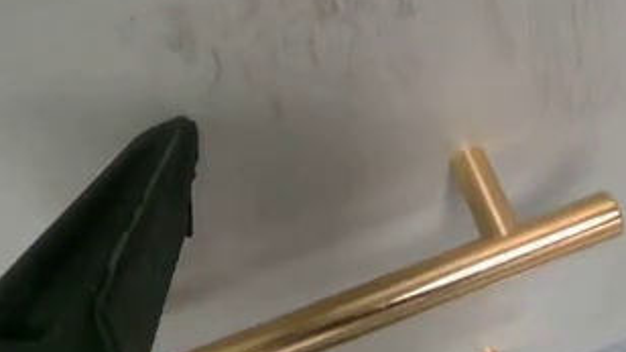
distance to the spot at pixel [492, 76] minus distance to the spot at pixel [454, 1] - 2.2 cm
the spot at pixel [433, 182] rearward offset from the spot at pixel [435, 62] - 3.6 cm
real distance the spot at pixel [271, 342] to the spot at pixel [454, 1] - 9.4 cm
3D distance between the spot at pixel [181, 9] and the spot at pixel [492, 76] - 8.0 cm
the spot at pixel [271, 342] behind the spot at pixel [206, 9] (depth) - 4.0 cm
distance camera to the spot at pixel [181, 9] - 12.9 cm
